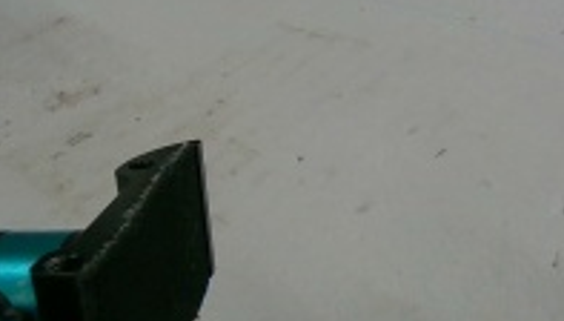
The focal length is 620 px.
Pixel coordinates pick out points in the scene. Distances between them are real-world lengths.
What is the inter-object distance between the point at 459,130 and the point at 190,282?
0.126 m

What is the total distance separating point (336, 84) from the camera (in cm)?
23.0

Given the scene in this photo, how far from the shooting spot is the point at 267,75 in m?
0.243

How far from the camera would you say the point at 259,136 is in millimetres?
213

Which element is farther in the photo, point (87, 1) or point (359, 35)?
point (87, 1)

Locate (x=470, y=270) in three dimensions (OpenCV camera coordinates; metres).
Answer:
(0.048, 0.028, 0.153)

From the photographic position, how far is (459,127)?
198 mm

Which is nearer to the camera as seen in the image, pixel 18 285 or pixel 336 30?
pixel 18 285

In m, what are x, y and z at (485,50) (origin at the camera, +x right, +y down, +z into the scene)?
(0.078, -0.042, 0.230)

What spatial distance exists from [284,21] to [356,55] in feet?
0.156

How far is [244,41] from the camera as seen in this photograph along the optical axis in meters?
0.266

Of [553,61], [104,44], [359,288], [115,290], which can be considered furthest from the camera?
[104,44]

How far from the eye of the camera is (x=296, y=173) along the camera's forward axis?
0.640ft

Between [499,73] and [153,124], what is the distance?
0.413 ft

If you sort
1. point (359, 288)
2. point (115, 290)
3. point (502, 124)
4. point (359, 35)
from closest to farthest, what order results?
1. point (115, 290)
2. point (359, 288)
3. point (502, 124)
4. point (359, 35)

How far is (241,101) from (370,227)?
0.082 m

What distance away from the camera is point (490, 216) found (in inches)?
6.53

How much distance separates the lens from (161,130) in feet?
0.743

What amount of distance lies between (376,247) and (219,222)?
1.87 inches

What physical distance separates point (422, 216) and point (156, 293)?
10.2 centimetres

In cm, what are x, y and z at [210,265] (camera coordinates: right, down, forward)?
(-1.1, 1.7, 10.6)

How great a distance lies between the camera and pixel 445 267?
0.156 m

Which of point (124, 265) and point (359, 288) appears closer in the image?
point (124, 265)
